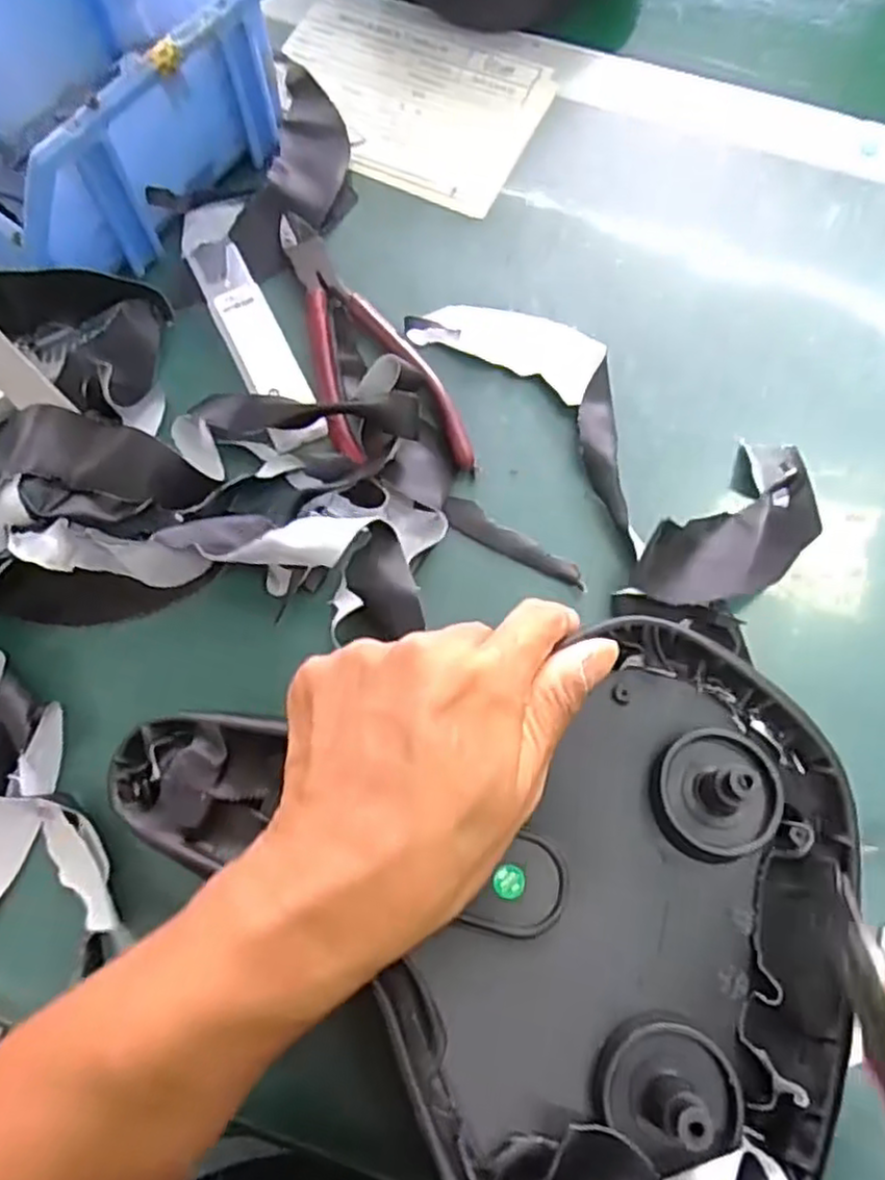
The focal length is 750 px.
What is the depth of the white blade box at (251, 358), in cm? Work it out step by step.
Opposite edges: (205, 243), (306, 443)
Real span parallel to the image plane ≈ 10.4 cm
Apparent span = √((306 - 205)² + (443 - 243)²) = 224 px
Distance from the camera = focal length · real span / apparent span = 750 · 10.4 / 224 = 34.8 cm
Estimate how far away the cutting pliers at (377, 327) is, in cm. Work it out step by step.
Opposite edges: (286, 214), (473, 473)
Real span parallel to the image plane ≈ 15.0 cm
Apparent span = √((473 - 286)² + (473 - 214)²) = 319 px
Distance from the camera = focal length · real span / apparent span = 750 · 15.0 / 319 = 35.3 cm
